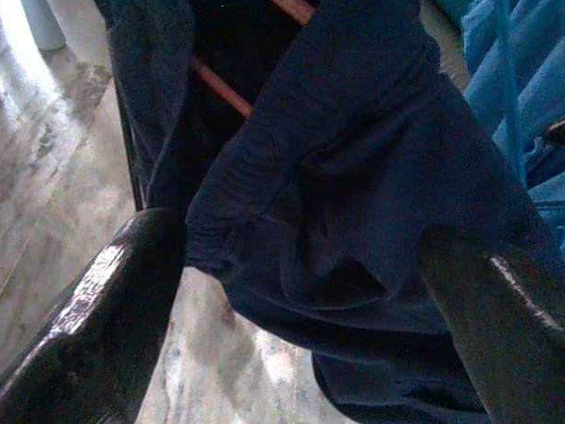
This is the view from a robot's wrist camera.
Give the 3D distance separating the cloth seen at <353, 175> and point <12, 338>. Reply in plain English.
871 mm

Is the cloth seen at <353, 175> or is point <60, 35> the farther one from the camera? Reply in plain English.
I think point <60, 35>.

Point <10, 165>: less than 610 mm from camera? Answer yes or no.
no

